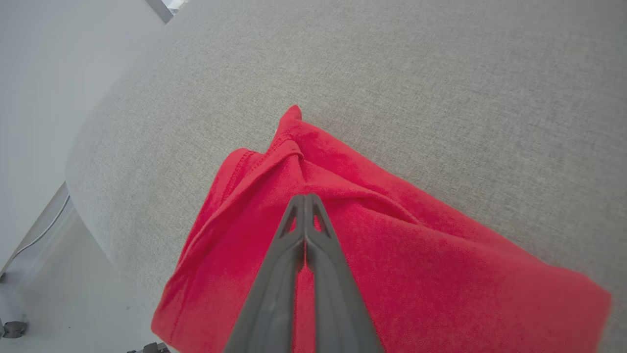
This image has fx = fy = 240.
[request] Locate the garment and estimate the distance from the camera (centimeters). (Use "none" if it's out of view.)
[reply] (416, 260), 12.6 centimeters
